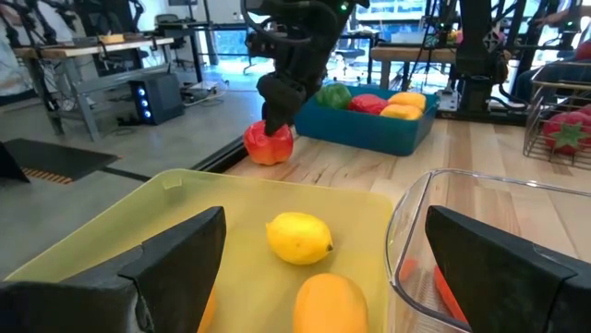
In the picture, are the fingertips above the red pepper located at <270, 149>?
Nope

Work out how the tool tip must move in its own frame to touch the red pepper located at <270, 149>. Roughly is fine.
Left 6 centimeters, down 7 centimeters, forward 35 centimeters

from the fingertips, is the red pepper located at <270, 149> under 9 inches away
Nope

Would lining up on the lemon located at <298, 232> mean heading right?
Nope

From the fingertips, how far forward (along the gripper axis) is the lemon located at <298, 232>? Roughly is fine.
14 centimeters

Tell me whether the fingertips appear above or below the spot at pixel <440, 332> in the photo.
Above

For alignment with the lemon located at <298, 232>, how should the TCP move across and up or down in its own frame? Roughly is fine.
Left 1 centimeter, down 9 centimeters

